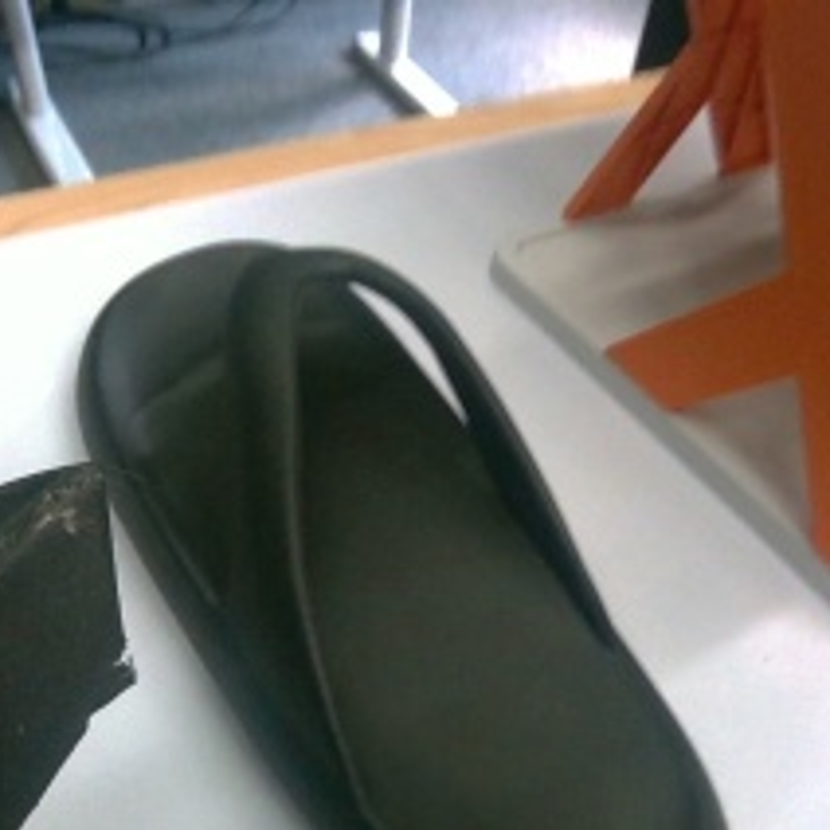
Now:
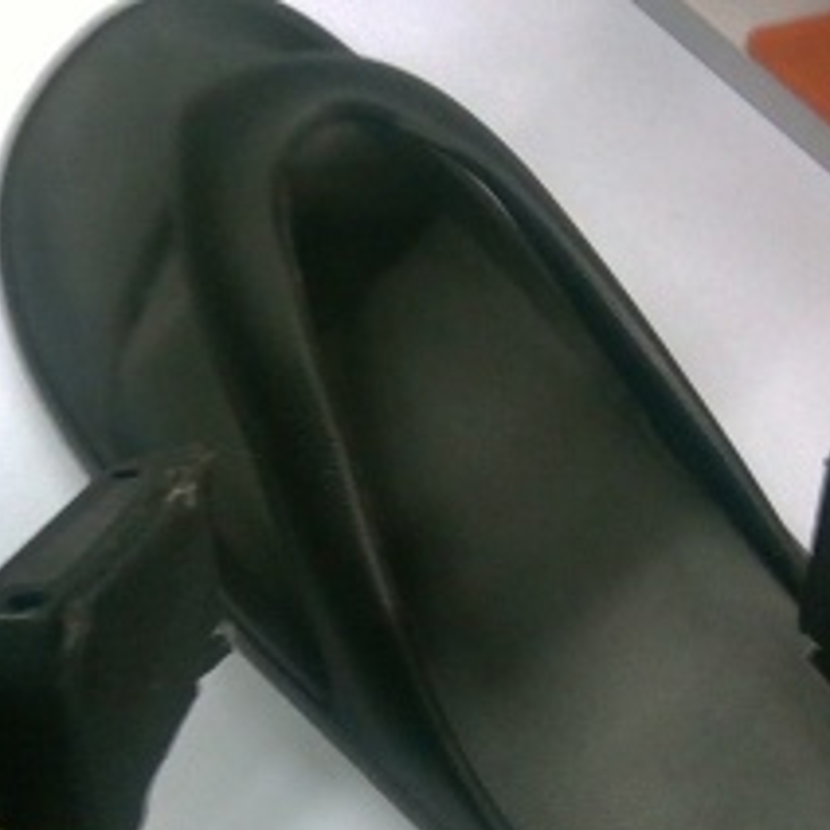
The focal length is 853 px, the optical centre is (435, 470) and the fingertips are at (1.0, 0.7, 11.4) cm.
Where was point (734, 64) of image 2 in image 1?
[597, 364]
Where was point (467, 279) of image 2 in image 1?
[403, 416]
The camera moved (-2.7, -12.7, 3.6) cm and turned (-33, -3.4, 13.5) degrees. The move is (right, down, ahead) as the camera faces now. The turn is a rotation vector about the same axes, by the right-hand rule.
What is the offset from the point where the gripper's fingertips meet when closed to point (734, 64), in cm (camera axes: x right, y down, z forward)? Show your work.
Same point in image 1: (597, 364)
Lens distortion: small
Without the rotation = (597, 364) rotated by (33, 3.4, -13.5) degrees = (600, -311)
Parallax in y = -311 - 64 = -375 px
Pixels from centre = -311 - 470 = -781 px
Depth = (focal length * move down - pixels from centre * move ahead) / parallax = (853 * (-12.7) - (-781) * 3.6) / (-375) = (-10833.1 - (-2811.6)) / (-375) = -8021.5 / (-375) = 21.4 cm
Right of the camera = (x - centre x) * depth / focal length = (734 - 435) * 21.4 / 853 = 7.5 cm
Down from the camera = (y - centre y) * depth / focal length = (64 - 470) * 21.4 / 853 = -10.2 cm
From the fingertips = (right, down, depth) - fingertips = (7.5, -10.2, 21.4) - (1.0, 0.7, 11.4) = (6.5, -10.9, 10.0) cm
Between the fingers? no
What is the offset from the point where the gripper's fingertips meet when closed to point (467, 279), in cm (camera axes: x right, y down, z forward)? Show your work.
Same point in image 1: (403, 416)
Lens distortion: small
Without the rotation = (403, 416) rotated by (33, 3.4, -13.5) degrees = (370, -152)
Parallax in y = -152 - 279 = -431 px
Pixels from centre = -152 - 470 = -622 px
Depth = (focal length * move down - pixels from centre * move ahead) / parallax = (853 * (-12.7) - (-622) * 3.6) / (-431) = (-10833.1 - (-2239.2)) / (-431) = -8593.9 / (-431) = 19.9 cm
Right of the camera = (x - centre x) * depth / focal length = (467 - 435) * 19.9 / 853 = 0.7 cm
Down from the camera = (y - centre y) * depth / focal length = (279 - 470) * 19.9 / 853 = -4.5 cm
From the fingertips = (right, down, depth) - fingertips = (0.7, -4.5, 19.9) - (1.0, 0.7, 11.4) = (-0.3, -5.2, 8.5) cm
Between the fingers? no
